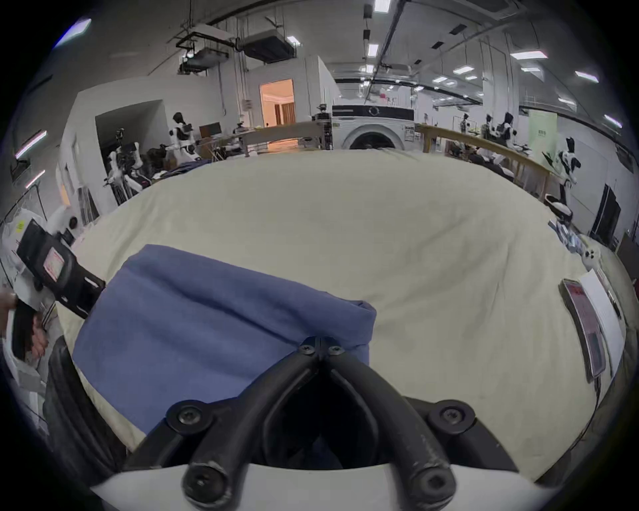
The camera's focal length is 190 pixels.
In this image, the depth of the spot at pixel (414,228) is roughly 9.1 in.
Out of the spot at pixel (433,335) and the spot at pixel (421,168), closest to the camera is the spot at pixel (433,335).
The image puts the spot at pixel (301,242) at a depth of 8.8 in.
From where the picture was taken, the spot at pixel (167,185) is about 25.3 in away.
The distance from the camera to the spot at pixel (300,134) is 52.7 in.
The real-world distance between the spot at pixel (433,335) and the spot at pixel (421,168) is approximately 20.8 in.
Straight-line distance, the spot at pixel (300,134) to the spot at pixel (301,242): 58.4 in.
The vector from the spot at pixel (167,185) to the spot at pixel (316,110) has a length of 230.9 in.
